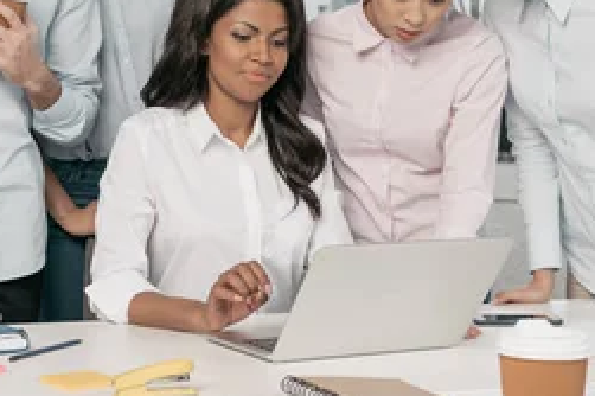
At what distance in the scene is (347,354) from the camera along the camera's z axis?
1851mm

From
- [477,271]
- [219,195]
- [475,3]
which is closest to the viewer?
[477,271]

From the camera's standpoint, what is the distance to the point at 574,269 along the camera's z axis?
264 cm

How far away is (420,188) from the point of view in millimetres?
2507

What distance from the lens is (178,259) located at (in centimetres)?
227

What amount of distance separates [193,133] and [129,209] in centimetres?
19

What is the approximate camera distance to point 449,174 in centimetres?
245

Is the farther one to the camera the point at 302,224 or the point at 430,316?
the point at 302,224

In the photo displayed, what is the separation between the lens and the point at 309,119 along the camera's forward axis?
2463 mm

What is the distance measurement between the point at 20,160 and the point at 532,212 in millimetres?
947

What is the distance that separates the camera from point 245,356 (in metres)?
1.85

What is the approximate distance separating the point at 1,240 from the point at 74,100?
27cm

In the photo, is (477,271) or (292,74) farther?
(292,74)

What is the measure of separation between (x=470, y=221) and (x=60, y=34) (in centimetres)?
79

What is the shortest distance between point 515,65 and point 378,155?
0.30m

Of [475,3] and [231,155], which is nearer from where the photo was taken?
[231,155]

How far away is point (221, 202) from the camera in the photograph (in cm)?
230

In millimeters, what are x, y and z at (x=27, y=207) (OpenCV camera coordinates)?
(-471, 17, 2368)

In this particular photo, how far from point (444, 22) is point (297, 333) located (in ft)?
3.23

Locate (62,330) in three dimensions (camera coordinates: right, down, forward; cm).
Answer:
(-35, 20, 204)

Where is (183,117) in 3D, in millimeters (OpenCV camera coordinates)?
(-193, -137, 2325)

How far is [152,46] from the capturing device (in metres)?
2.66

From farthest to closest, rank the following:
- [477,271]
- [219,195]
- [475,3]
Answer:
[475,3], [219,195], [477,271]
